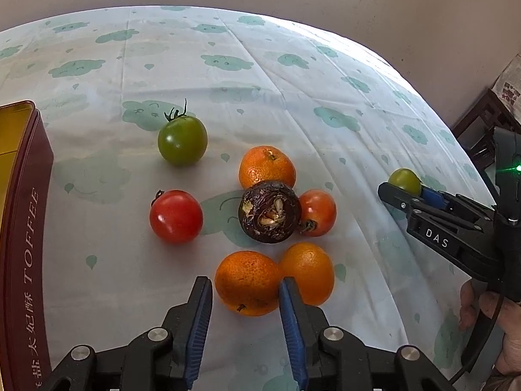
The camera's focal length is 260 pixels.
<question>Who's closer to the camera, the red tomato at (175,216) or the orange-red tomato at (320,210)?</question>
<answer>The red tomato is closest.</answer>
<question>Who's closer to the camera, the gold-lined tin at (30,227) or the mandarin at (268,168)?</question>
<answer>The gold-lined tin is closest.</answer>
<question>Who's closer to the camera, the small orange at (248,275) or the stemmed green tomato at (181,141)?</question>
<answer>The small orange is closest.</answer>
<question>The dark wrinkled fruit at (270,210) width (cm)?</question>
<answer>Probably around 3.9 centimeters.</answer>
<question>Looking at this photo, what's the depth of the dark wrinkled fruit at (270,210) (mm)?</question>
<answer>154 millimeters or so.</answer>
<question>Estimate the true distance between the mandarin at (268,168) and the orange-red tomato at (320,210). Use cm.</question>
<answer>roughly 4.5 centimeters</answer>
